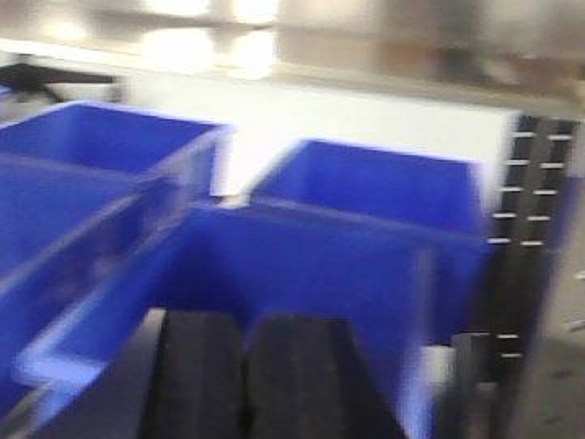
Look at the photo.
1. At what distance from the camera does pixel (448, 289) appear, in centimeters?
The depth is 106.2 centimeters.
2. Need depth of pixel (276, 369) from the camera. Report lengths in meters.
Somewhere near 0.105 meters.
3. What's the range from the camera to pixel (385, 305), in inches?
Roughly 44.1 inches.
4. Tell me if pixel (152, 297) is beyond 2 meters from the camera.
No
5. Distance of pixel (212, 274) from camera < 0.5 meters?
No
